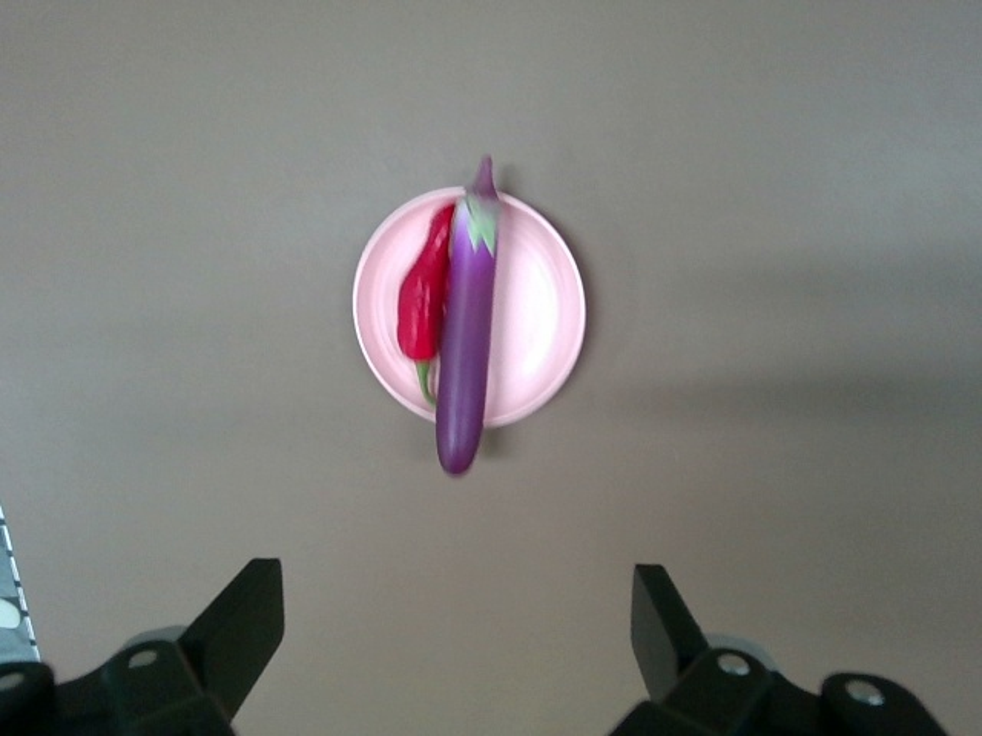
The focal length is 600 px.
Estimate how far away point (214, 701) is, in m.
0.09
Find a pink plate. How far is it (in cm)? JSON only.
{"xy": [540, 305], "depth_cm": 50.2}
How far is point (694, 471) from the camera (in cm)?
51.4
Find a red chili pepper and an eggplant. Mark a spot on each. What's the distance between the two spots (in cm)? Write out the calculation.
Red chili pepper: at (424, 287), depth ≈ 47.7 cm
Eggplant: at (465, 341), depth ≈ 46.4 cm
Difference across the image ≈ 5.5 cm
Depth difference = 47.7 − 46.4 = 1.3 cm
Distance = √(difference across the image² + depth difference²) = √(5.5² + 1.3²) = 5.7 cm
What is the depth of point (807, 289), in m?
0.47
